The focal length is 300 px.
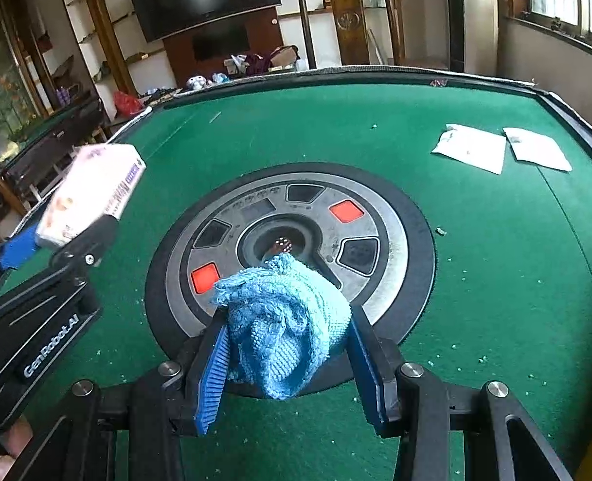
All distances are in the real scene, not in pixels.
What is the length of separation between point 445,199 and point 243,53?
2.42m

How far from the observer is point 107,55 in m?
2.09

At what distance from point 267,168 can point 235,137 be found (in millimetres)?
111

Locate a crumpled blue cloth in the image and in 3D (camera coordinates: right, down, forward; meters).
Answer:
(283, 323), at (-0.004, 0.026, 0.090)

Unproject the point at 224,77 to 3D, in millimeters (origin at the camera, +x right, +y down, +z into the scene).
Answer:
(-571, -1321, 2135)

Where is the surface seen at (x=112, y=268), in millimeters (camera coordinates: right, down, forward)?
(-173, 26, 245)

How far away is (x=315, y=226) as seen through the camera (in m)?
0.23

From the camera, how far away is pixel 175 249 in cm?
24.5

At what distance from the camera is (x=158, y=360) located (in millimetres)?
172

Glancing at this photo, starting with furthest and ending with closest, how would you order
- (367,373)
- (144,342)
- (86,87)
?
(86,87), (144,342), (367,373)

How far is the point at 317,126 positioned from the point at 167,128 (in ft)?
0.96

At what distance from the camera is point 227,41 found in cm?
199.6

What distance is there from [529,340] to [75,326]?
23.1 cm

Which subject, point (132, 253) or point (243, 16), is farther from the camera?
point (243, 16)

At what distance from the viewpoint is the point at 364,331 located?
0.09 m

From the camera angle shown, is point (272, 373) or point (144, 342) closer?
point (272, 373)

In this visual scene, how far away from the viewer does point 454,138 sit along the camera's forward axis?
0.970 feet

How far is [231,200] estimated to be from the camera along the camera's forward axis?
0.911 ft
